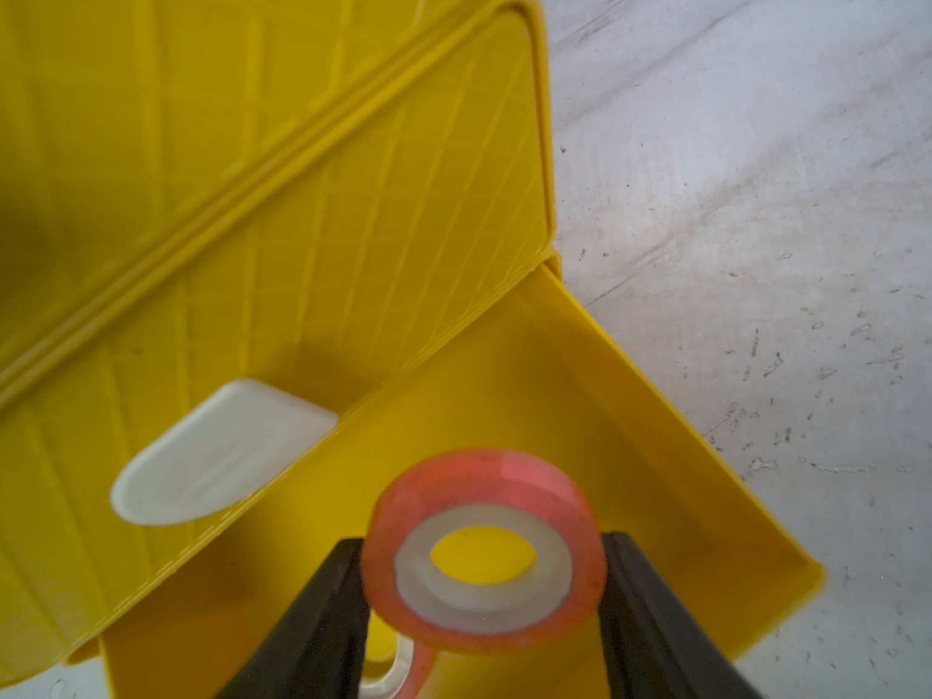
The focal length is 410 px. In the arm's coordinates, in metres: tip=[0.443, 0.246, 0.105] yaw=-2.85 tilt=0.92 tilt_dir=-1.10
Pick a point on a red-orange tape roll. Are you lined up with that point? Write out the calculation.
Red-orange tape roll: pixel (501, 488)
Where the gripper would land, going straight down: (529, 546)
Error right in the image ≈ 0.011 m (as if seen from straight overhead; perspective puts the point's pixel left of the landing spot)
Error up in the image ≈ 0.011 m
Image right, in the arm's axes = (cos(yaw), sin(yaw)) = (cos(-2.85), sin(-2.85)) = (-0.958, -0.287)
Image up, in the arm's axes = (-sin(yaw), cos(yaw)) = (0.287, -0.958)
Move = error right × image right + error up × image up = 0.011 × (-0.958, -0.287) + 0.011 × (0.287, -0.958) = (-0.007, -0.014) m
New position = tip + move = (0.443, 0.246) + (-0.007, -0.014) = (0.436, 0.232) m
Distance to move = √((-0.007)² + (-0.014)²) = 0.016 m
Lined up (within 0.02 m)? 0.016 < 0.02, so yes
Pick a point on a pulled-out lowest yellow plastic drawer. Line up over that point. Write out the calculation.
Pulled-out lowest yellow plastic drawer: pixel (529, 384)
Where the gripper would land, going straight down: (529, 546)
Error right in the image ≈ 0.003 m
Error up in the image ≈ 0.063 m
Image right, in the arm's axes = (cos(yaw), sin(yaw)) = (cos(-2.85), sin(-2.85)) = (-0.958, -0.287)
Image up, in the arm's axes = (-sin(yaw), cos(yaw)) = (0.287, -0.958)
Move = error right × image right + error up × image up = 0.003 × (-0.958, -0.287) + 0.063 × (0.287, -0.958) = (0.015, -0.061) m
New position = tip + move = (0.443, 0.246) + (0.015, -0.061) = (0.458, 0.185) m
Distance to move = √(0.015² + (-0.061)²) = 0.063 m
Lined up to begin with (within 0.02 m)? 0.063 ≥ 0.02, so no
